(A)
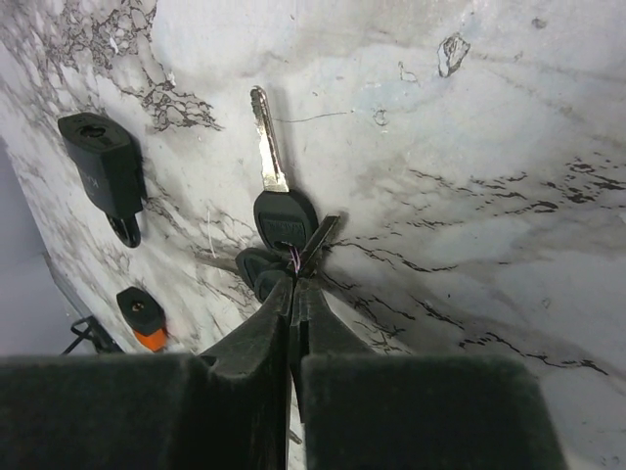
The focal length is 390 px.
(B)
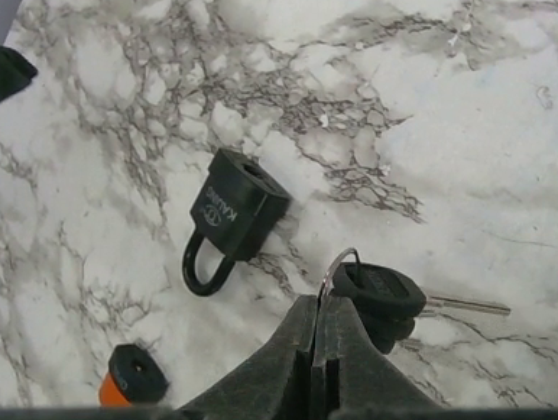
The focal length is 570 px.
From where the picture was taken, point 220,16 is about 42.2 cm away.
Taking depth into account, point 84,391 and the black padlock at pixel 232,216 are 20.6 cm apart.
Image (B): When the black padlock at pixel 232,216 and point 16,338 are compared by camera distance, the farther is point 16,338.
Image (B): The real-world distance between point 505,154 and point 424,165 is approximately 4.3 cm.
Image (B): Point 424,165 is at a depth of 28.8 cm.
